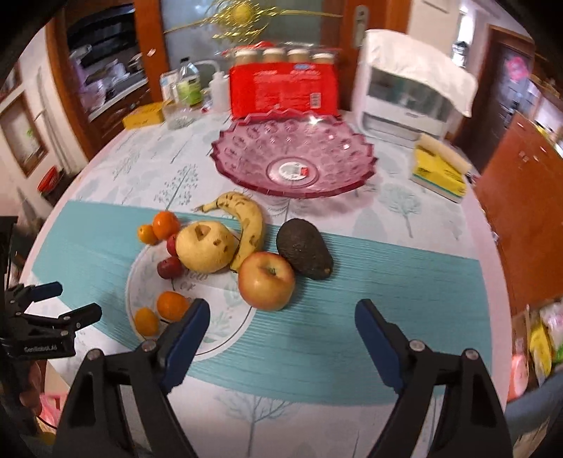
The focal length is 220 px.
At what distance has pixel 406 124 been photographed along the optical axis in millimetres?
397

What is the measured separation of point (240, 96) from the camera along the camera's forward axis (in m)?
0.442

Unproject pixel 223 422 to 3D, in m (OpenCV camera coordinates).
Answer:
(-0.066, 0.201, 0.171)

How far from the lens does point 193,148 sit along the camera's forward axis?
0.437 m

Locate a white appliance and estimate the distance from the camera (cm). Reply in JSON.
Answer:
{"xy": [405, 95], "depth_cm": 35.6}

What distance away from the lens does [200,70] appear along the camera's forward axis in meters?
0.499

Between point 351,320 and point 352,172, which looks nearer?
point 351,320

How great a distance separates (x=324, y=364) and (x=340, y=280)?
4.29 inches

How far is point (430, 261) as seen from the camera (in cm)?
28.5

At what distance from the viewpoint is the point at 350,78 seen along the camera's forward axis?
1.604 ft

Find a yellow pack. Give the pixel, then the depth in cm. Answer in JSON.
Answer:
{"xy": [440, 169], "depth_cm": 34.0}

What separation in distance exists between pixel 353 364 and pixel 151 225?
32.9cm

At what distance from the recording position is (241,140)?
0.374m

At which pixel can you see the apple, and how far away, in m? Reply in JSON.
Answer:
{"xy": [266, 281], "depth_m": 0.210}

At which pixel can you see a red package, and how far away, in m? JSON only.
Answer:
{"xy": [282, 90], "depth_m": 0.439}

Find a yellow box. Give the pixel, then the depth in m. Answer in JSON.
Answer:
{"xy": [146, 115], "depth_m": 0.514}

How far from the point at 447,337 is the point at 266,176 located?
399mm

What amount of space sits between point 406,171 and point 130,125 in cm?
87.4

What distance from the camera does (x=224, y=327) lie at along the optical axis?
9.26 inches

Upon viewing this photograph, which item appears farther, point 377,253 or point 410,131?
point 410,131

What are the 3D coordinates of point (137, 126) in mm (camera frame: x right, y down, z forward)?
(-508, -405, 544)

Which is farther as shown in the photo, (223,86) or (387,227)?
(223,86)
